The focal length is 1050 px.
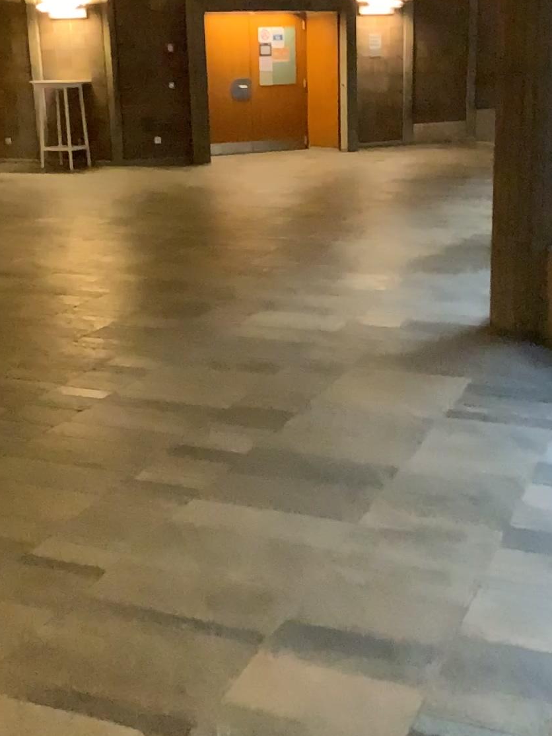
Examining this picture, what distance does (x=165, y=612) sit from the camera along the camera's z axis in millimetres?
2940

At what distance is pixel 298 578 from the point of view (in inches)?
123

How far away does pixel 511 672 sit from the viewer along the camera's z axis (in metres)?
2.62

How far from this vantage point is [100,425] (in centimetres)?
440

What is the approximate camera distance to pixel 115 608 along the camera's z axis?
117 inches

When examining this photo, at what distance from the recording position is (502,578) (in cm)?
307

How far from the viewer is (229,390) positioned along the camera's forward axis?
4764mm

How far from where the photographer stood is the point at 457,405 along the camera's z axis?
4.52 m

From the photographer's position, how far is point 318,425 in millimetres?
4330
